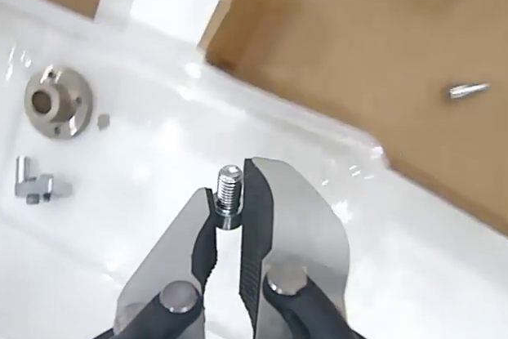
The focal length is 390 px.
To crop this photo so the small threaded bolt seen at column 228, row 198 is cut out but the little pin seen at column 465, row 91 stays in, which side should be trimmed: left or right?
=> Left
If the little pin seen at column 465, row 91 were shoved straight away from the flanged metal hub seen at column 55, row 99, which way would it slide in the camera's view, right or left?
=> Right
Suppose a straight sweep across the picture passes the flanged metal hub seen at column 55, row 99 and then the small threaded bolt seen at column 228, row 198. Does it end on the right or left side?
=> Right
If a cord tied at the lens exactly reached the small bracket seen at column 33, row 181, would it be too short for the small threaded bolt seen at column 228, row 198?
=> No
Treating the image as a 2D array with row 0 at the bottom, is the flanged metal hub seen at column 55, row 99 in a lower-numbered row than the small threaded bolt seen at column 228, row 198?
=> No
From which side should air be blown at the small bracket seen at column 33, row 181 to move it toward the photo's middle, right or left?
=> Left
